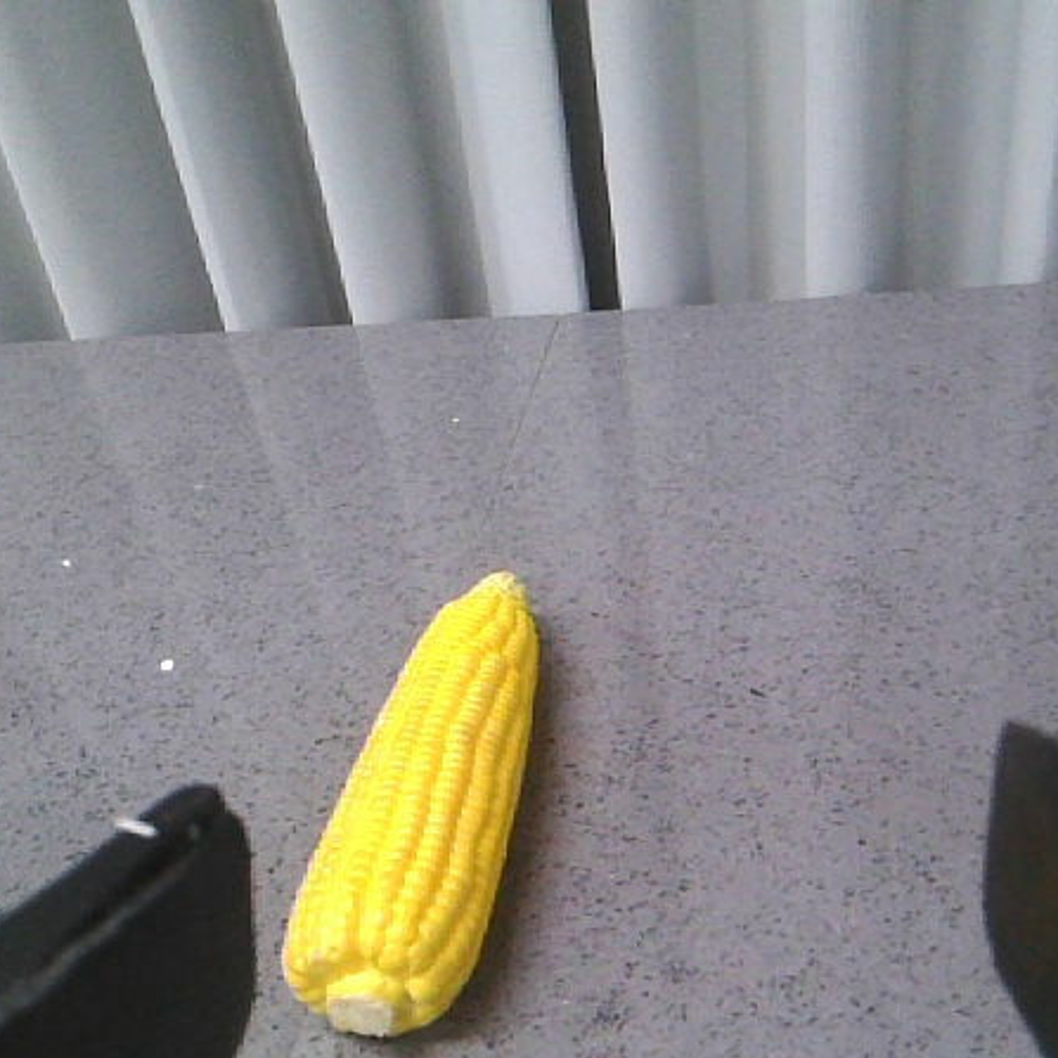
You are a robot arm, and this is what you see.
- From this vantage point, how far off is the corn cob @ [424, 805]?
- Roughly 32.1 cm.
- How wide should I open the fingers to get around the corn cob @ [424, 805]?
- The corn cob @ [424, 805]: about 5.0 cm.
